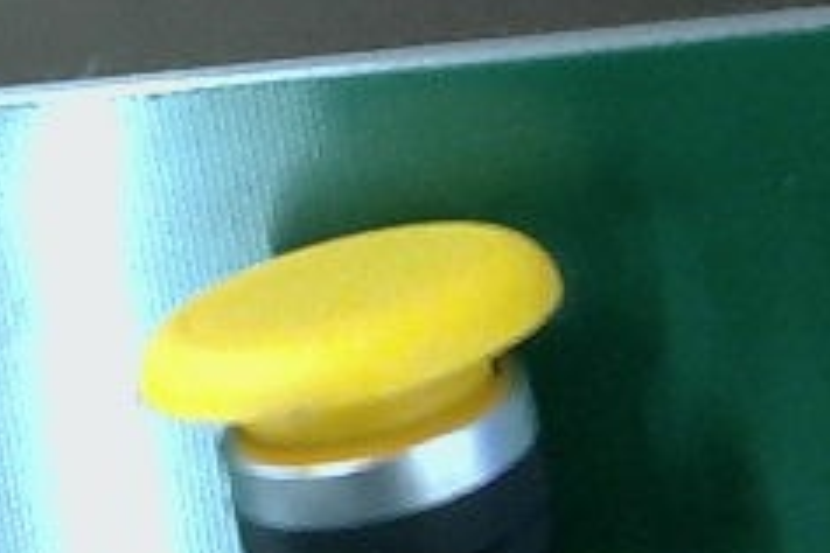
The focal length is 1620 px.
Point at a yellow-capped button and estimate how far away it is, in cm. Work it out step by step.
Pixel: (348, 348)
Endpoints: (154, 405), (561, 289)
Span in pixels = sqrt((561 - 154)^2 + (405 - 289)^2) = 423 px
Actual span ≈ 3.9 cm
Distance = focal length * actual span / span in pixels = 1620 * 3.9 / 423 = 14.9 cm
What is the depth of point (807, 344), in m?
0.161
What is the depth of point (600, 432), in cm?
16.6
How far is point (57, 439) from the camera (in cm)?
17.5
